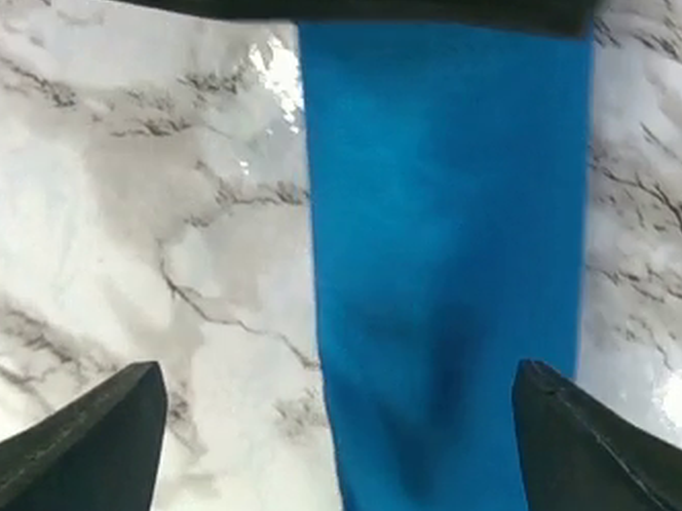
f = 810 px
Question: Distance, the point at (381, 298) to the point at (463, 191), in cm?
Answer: approximately 2.9 cm

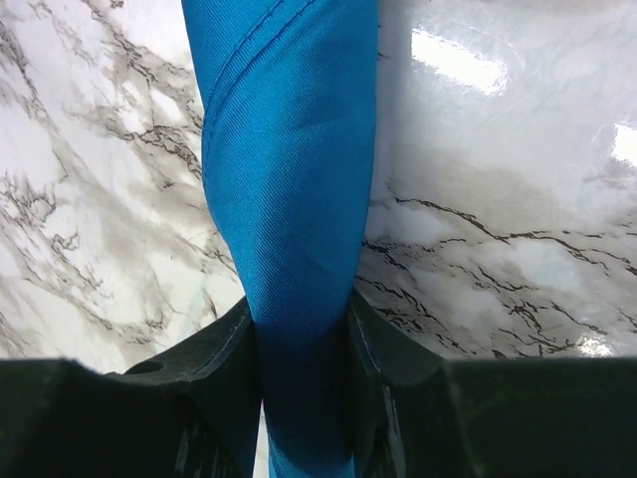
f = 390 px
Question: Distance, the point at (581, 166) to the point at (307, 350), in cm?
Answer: approximately 9.1 cm

